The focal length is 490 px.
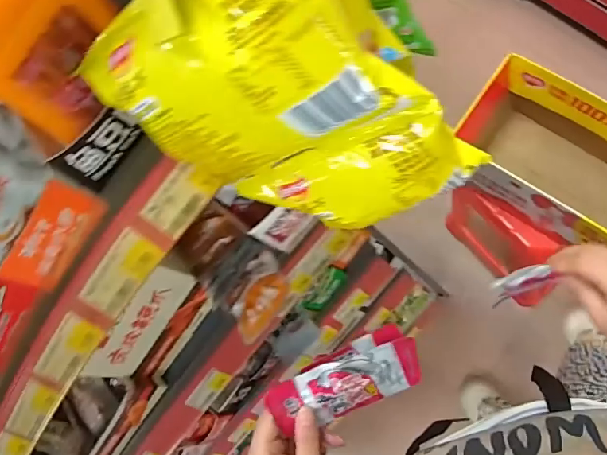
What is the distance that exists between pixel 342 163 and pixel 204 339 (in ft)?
1.054

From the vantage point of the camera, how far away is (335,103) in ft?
0.630

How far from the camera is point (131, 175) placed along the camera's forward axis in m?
0.270

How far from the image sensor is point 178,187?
0.288 meters

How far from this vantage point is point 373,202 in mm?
280

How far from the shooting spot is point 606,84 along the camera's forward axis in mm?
1300

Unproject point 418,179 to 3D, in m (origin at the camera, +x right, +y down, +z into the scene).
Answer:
(0.064, -0.027, 0.267)

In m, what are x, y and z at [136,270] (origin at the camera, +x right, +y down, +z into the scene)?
(-0.107, 0.029, 0.296)

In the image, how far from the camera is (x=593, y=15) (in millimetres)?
1142

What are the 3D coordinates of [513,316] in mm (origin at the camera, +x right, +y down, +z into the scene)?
(572, 263, 1263)

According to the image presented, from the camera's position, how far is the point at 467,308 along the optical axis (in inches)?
49.77

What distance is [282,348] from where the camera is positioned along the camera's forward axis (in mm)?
670

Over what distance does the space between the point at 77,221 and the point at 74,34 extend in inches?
4.15

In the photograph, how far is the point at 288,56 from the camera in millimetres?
172
